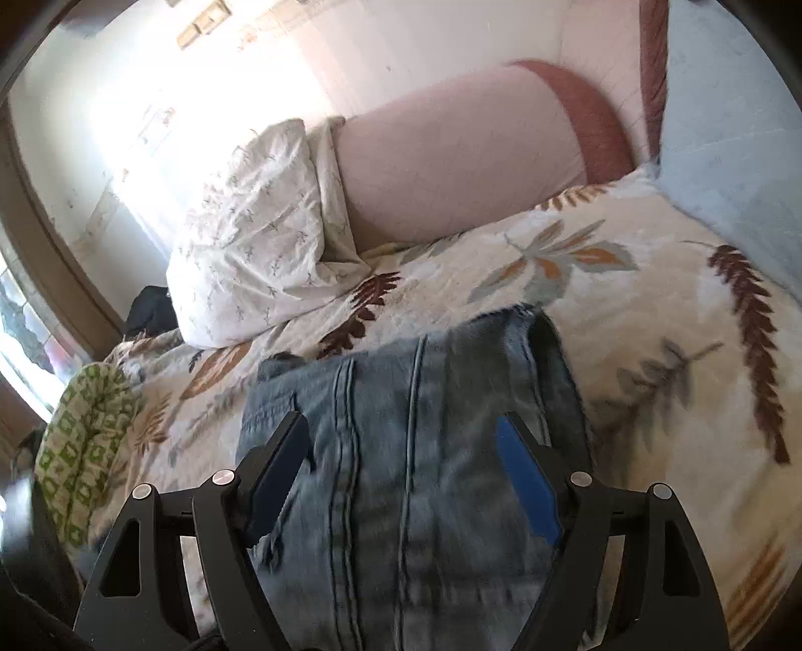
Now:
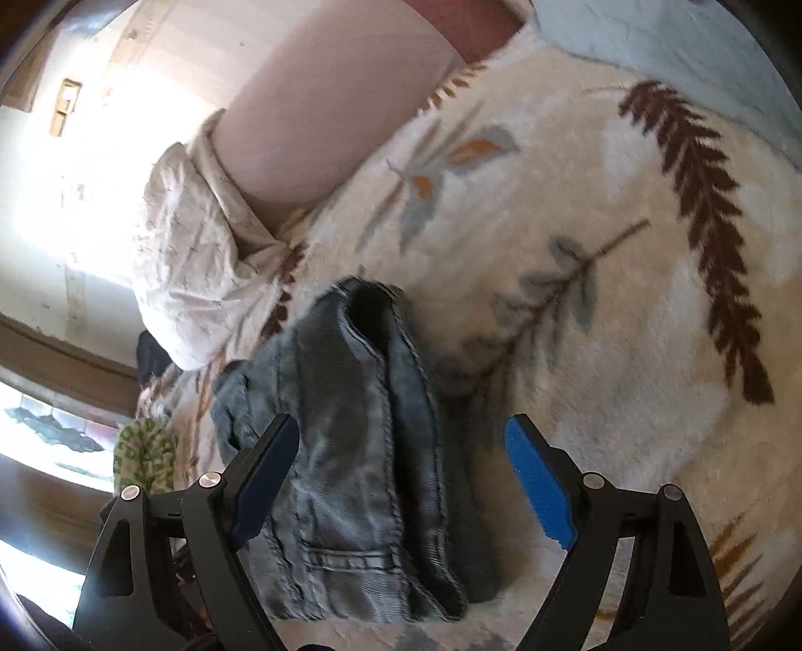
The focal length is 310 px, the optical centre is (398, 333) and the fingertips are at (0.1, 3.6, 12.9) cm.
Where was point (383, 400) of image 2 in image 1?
[542, 425]
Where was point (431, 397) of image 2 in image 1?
[589, 432]
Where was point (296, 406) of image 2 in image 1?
[438, 408]
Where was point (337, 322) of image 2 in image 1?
[502, 339]
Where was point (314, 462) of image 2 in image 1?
[452, 475]
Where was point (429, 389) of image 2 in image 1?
[584, 424]
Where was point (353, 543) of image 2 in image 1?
[491, 571]
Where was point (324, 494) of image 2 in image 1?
[465, 513]
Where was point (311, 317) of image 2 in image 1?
[468, 327]
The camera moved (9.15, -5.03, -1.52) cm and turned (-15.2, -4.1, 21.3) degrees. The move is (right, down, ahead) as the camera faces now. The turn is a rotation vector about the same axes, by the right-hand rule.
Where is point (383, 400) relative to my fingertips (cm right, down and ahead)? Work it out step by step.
In image 1: (542, 425)
Lens distortion: too large to triangulate
Depth: about 13.9 cm
Right of the camera = (x - centre x) * depth / focal length = (383 - 398) * 13.9 / 310 = -0.7 cm
Down from the camera = (y - centre y) * depth / focal length = (400 - 333) * 13.9 / 310 = 3.0 cm
Offset = (right, down, depth) - fingertips = (-0.7, 3.0, 13.9) - (0.1, 3.6, 12.9) = (-0.8, -0.6, 1.0) cm
Is that point where the fingertips would close? maybe
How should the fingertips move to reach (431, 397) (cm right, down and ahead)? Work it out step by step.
In image 1: (589, 432)
Lens distortion: too large to triangulate
Depth: about 13.5 cm
Right of the camera = (x - centre x) * depth / focal length = (431 - 398) * 13.5 / 310 = 1.4 cm
Down from the camera = (y - centre y) * depth / focal length = (397 - 333) * 13.5 / 310 = 2.8 cm
Offset = (right, down, depth) - fingertips = (1.4, 2.8, 13.5) - (0.1, 3.6, 12.9) = (1.3, -0.8, 0.6) cm
Is that point where the fingertips would close? maybe
